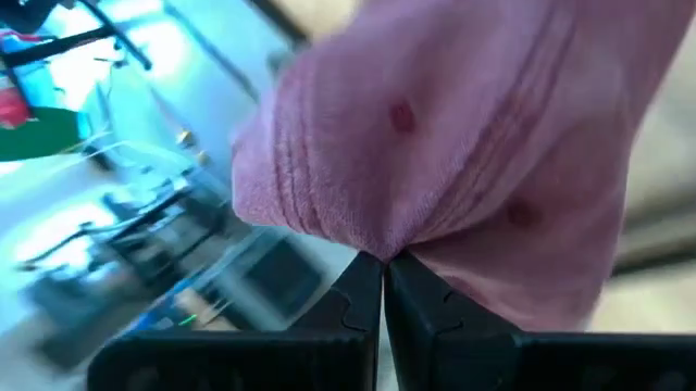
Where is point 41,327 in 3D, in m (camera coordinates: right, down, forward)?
(-2.258, 0.940, 2.543)

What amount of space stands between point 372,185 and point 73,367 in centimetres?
334.1

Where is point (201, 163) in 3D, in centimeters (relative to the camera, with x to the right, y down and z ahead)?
(-127.6, -30.3, 299.9)

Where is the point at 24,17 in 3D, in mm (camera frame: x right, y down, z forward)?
(-2011, -1116, 2154)

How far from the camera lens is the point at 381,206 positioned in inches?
4.00

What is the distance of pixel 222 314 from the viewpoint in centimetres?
268.9

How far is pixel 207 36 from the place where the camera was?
1999 mm

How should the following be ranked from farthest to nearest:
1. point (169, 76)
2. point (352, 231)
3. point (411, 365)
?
point (169, 76)
point (352, 231)
point (411, 365)

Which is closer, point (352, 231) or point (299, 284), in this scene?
point (352, 231)

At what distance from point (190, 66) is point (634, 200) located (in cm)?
248.5

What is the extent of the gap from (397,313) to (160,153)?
3.814 m

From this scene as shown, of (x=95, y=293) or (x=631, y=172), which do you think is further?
(x=95, y=293)

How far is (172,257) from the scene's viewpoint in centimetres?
308.2

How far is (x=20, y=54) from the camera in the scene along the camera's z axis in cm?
211.8

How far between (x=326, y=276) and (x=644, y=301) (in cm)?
264.1

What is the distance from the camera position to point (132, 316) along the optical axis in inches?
107.27

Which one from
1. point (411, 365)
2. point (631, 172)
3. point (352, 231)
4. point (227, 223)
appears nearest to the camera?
point (411, 365)

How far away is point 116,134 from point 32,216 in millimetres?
1105

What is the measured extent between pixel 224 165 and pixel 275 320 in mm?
1288

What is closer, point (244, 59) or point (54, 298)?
point (244, 59)

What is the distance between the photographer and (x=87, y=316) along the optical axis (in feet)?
8.657

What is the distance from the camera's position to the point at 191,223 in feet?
10.979

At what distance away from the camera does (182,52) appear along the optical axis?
2238 mm
